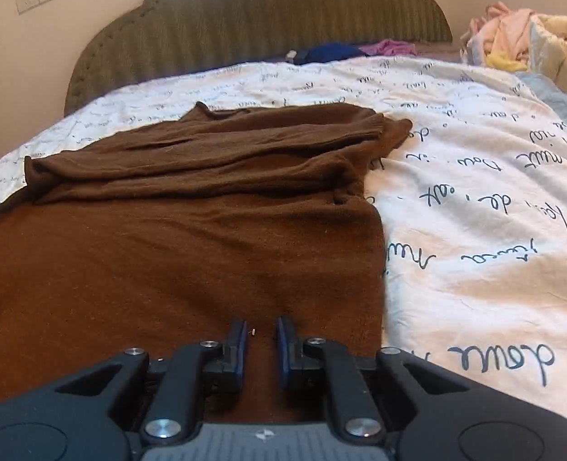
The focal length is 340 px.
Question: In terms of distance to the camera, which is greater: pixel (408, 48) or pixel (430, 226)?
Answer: pixel (408, 48)

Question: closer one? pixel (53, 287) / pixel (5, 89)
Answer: pixel (53, 287)

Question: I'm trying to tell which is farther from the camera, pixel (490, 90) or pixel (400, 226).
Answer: pixel (490, 90)

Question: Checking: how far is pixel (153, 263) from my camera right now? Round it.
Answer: around 20 centimetres

